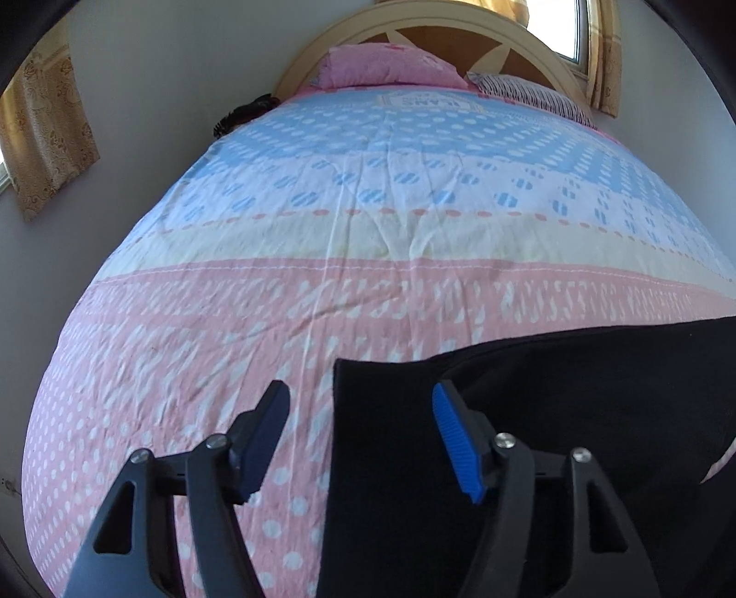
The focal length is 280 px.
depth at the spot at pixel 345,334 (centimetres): 17.1
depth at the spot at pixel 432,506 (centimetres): 9.9
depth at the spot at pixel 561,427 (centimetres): 11.5
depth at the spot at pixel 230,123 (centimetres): 102.1
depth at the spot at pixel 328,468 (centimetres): 12.2
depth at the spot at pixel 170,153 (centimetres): 104.5
